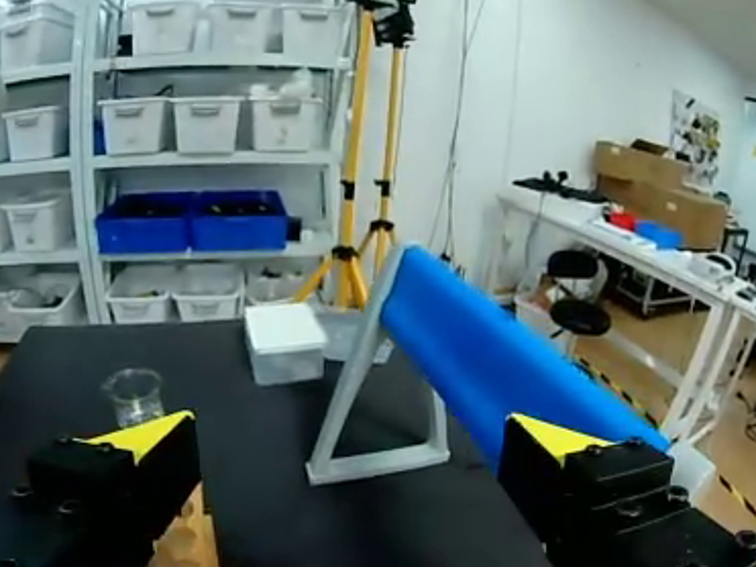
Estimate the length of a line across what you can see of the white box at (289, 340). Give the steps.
Real size ≈ 11.5 cm
Edges: (247, 347), (327, 335)
Size in the image = √((327 − 247)² + (347 − 335)²) = 81 px
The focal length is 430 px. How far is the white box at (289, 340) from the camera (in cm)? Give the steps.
Depth = focal length × real size ÷ size in the image = 430 × 11.5 ÷ 81 = 61.0 cm
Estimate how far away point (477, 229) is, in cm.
282.2
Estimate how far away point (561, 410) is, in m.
0.173
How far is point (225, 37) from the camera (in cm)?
155.5
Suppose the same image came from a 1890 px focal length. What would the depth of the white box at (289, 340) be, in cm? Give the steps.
Depth = focal length × real size ÷ size in the image = 1890 × 11.5 ÷ 81 = 268.3 cm
